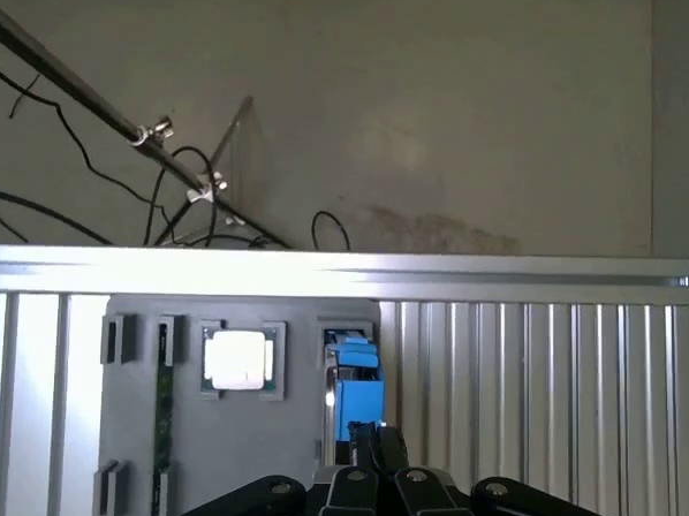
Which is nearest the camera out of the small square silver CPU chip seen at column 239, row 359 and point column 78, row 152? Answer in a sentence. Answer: Comparing how far the small square silver CPU chip seen at column 239, row 359 and point column 78, row 152 are from the camera, the nearer is the small square silver CPU chip seen at column 239, row 359.
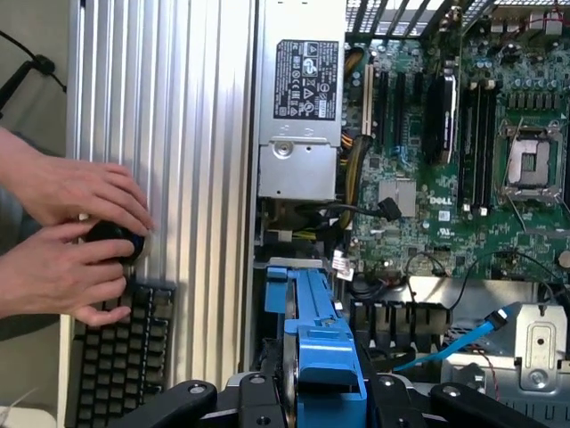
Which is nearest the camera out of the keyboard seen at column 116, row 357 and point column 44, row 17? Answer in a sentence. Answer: Comparing how far the keyboard seen at column 116, row 357 and point column 44, row 17 are from the camera, the nearer is the keyboard seen at column 116, row 357.
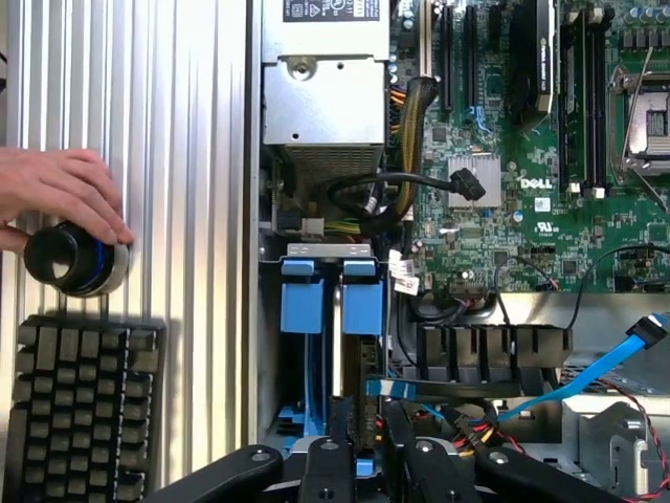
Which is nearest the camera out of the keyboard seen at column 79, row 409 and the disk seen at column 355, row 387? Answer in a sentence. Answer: Comparing how far the keyboard seen at column 79, row 409 and the disk seen at column 355, row 387 are from the camera, the nearer is the disk.
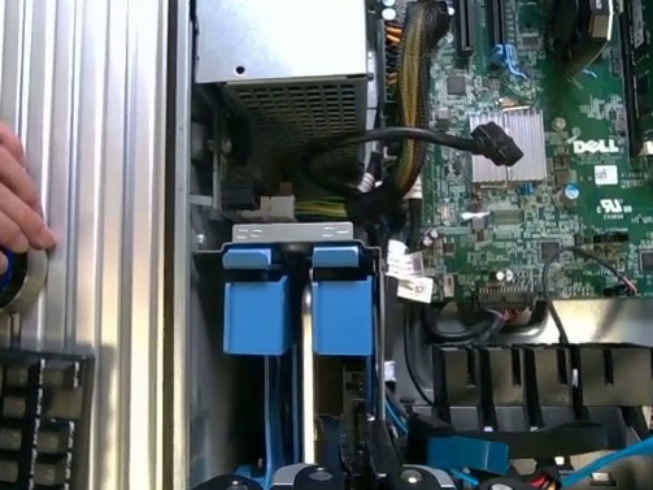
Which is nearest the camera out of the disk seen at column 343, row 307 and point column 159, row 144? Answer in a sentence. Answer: Comparing how far the disk seen at column 343, row 307 and point column 159, row 144 are from the camera, the nearer is the disk seen at column 343, row 307.
